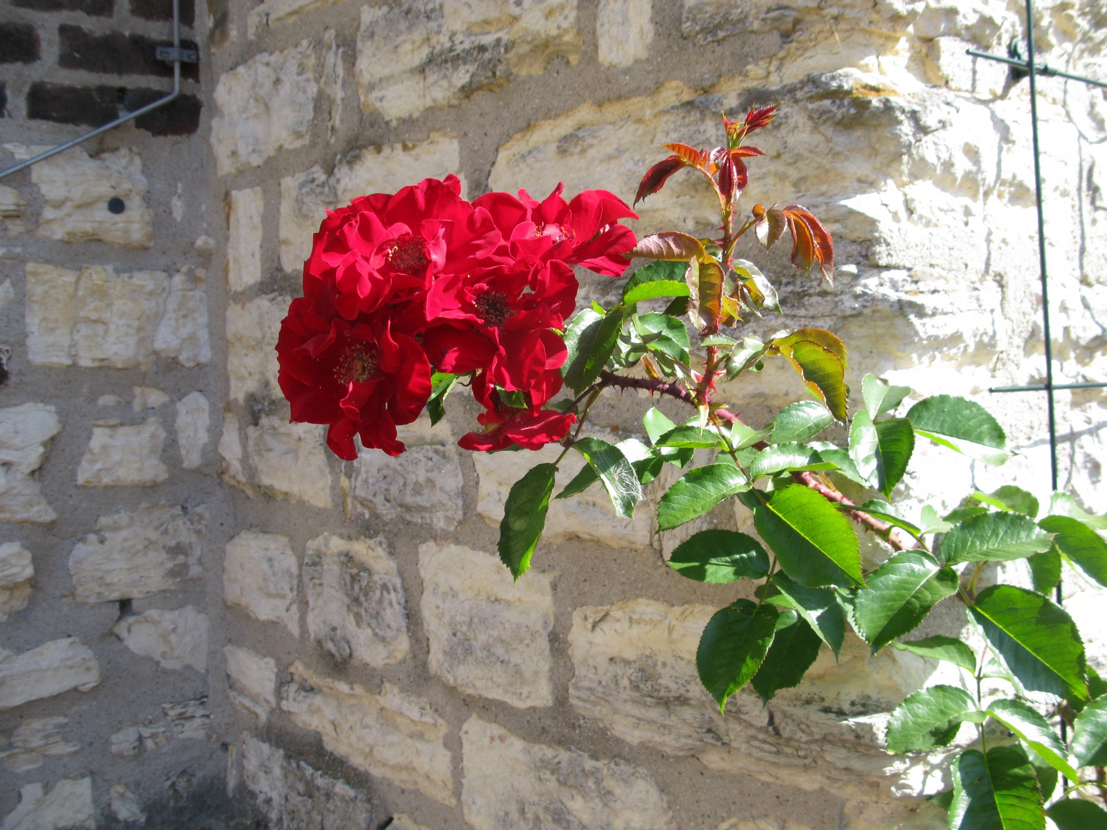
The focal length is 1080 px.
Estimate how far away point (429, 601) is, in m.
0.809
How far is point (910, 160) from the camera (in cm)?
63.8
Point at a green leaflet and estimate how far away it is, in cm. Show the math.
Position in the image: (1033, 640)
Endpoints: (984, 589), (1087, 697)
Apparent span = √((1087 - 984)² + (697 - 589)²) = 149 px
Real span ≈ 7.5 cm
Distance = focal length × real span / apparent span = 1080 × 7.5 / 149 = 54.4 cm
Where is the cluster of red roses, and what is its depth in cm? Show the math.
Position in the image: (443, 309)
Endpoints: (280, 382), (636, 216)
Apparent span = √((636 - 280)² + (382 - 216)²) = 393 px
Real span ≈ 17.4 cm
Distance = focal length × real span / apparent span = 1080 × 17.4 / 393 = 47.8 cm
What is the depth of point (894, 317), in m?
0.629
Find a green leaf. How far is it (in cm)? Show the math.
Position in the image: (734, 648)
Endpoints: (711, 695), (761, 603)
Apparent span = √((761 - 711)² + (695 - 603)²) = 105 px
Real span ≈ 5.4 cm
Distance = focal length × real span / apparent span = 1080 × 5.4 / 105 = 55.5 cm
